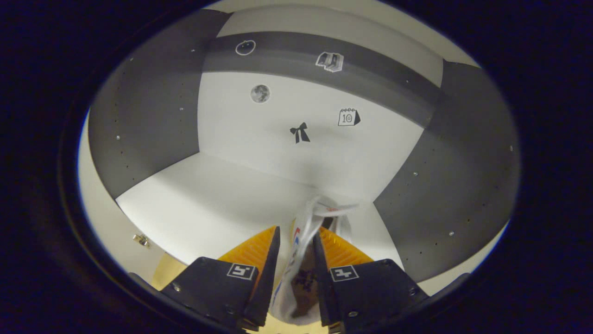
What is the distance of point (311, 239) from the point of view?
0.398 ft

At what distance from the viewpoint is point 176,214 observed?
0.504 ft

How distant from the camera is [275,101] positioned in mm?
245

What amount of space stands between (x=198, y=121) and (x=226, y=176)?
0.595 ft

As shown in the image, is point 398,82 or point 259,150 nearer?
point 398,82

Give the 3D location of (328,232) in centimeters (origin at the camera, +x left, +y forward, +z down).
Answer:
(-2.9, 12.9, 6.7)

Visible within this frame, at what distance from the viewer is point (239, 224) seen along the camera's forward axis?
0.187 meters

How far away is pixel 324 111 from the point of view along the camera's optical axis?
0.243 m

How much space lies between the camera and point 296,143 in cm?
29.1

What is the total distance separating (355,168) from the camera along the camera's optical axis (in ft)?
0.984

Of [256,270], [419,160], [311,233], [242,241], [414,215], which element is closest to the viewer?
[256,270]

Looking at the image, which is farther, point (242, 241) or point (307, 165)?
point (307, 165)

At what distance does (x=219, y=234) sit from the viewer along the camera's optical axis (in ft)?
0.522

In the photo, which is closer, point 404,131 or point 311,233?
point 311,233

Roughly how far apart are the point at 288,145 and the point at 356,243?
0.245 meters

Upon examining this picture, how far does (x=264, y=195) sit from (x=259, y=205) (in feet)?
0.111

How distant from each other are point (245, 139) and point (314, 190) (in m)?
0.201

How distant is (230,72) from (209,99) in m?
0.085

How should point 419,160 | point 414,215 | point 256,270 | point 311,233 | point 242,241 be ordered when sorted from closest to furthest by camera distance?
point 256,270, point 311,233, point 242,241, point 414,215, point 419,160

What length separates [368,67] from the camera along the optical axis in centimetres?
17.4

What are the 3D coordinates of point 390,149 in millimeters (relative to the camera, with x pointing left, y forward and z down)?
(-190, 258, -49)

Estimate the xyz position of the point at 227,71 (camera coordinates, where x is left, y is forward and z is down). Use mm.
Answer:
(144, 209, -231)
